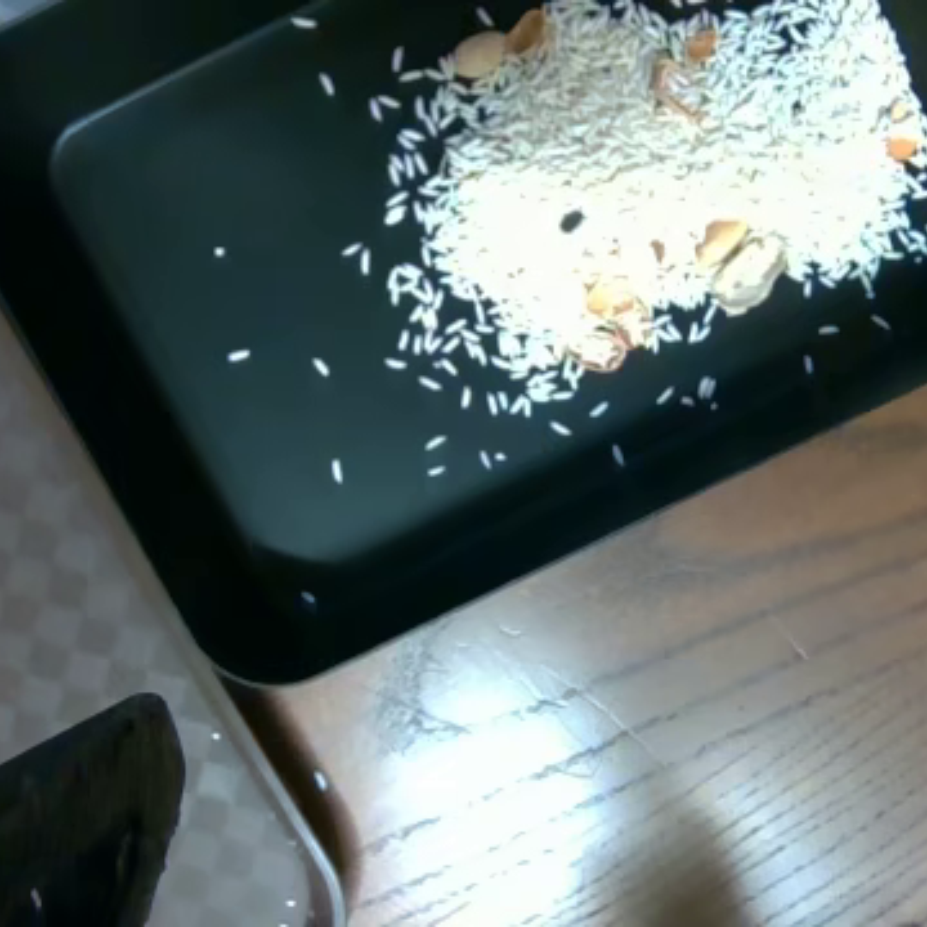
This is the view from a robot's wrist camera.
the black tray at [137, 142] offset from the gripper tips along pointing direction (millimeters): 196
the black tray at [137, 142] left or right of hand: left
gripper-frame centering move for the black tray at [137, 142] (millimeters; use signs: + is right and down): -133, -54
